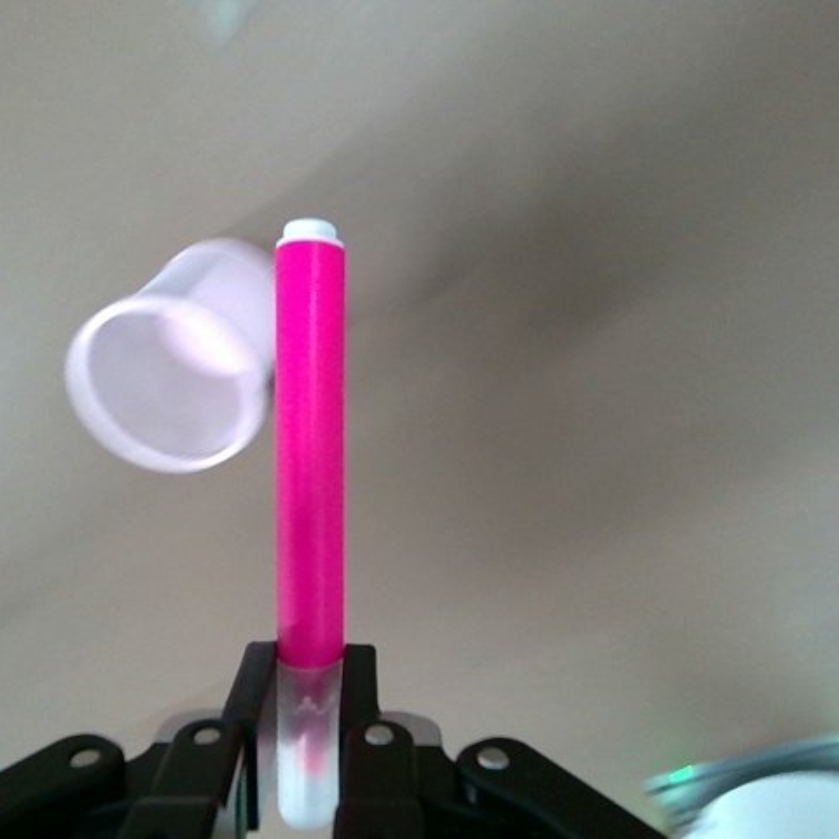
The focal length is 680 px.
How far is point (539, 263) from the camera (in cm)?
34.7
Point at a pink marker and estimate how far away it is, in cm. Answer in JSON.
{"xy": [308, 252], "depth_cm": 13.5}
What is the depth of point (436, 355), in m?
0.38
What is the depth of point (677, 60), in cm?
29.0
